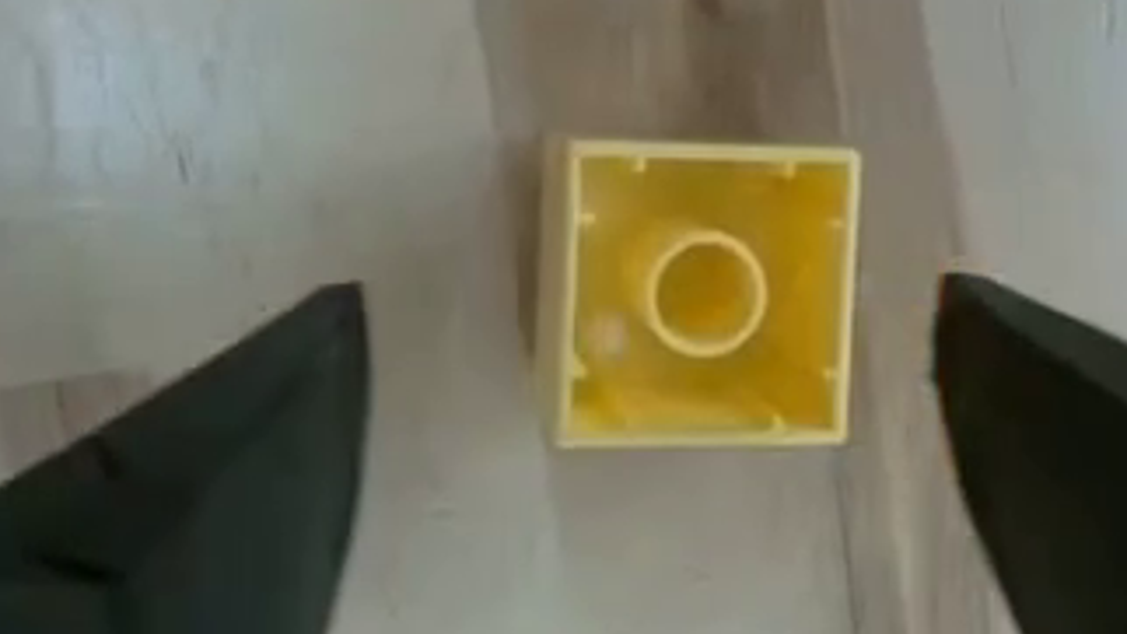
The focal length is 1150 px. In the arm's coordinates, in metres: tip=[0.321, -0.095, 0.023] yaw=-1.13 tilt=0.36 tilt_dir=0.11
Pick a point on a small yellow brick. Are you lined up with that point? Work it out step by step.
Small yellow brick: at (701, 288)
Where the gripper would land: (641, 315)
Gap right in the picture: about 0.007 m
Gap up in the picture: about 0.002 m
Picture right, in the arm's axes = (cos(yaw), sin(yaw)) = (cos(-1.13), sin(-1.13)) = (0.427, -0.904)
Picture up, in the arm's axes = (-sin(yaw), cos(yaw)) = (0.904, 0.427)
Move = gap right * picture right + gap up * picture up = 0.007 * (0.427, -0.904) + 0.002 * (0.904, 0.427) = (0.005, -0.005) m
New position = tip + move = (0.321, -0.095) + (0.005, -0.005) = (0.326, -0.100) m
Distance to move = sqrt(0.005^2 + (-0.005)^2) = 0.007 m
Lined up (within 0.02 m)? 0.007 < 0.02, so yes
